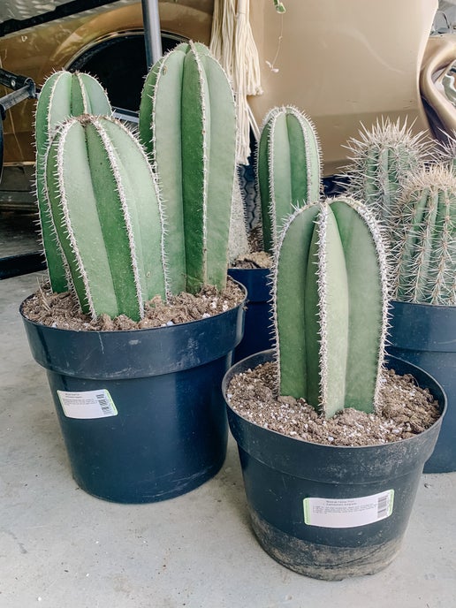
Operator: I'm curious how wide the large nursery pot at pixel (330, 490) is. Answer in cm.
Robot: Approx. 24.8 centimeters
Operator: Does the cactus cluster at pixel (137, 191) fit in 60 centimeters of space side to side? Reply YES or NO.
Robot: YES
Operator: teleop here, will the green cactus arm at pixel (193, 161) fit between the pads at 5.2 centimeters open? Reply YES or NO.
Robot: NO
Operator: Depth estimate for the large nursery pot at pixel (330, 490), please. Answer in cm.
Robot: Approx. 75.2 centimeters
Operator: What is the true length of the cactus cluster at pixel (137, 191), not its size in pixels, in cm?
Robot: Approx. 35.4 centimeters
Operator: If you measured the green cactus arm at pixel (193, 161) with a tape, what would you get along its longest side, in cm?
Robot: Approx. 32.3 centimeters
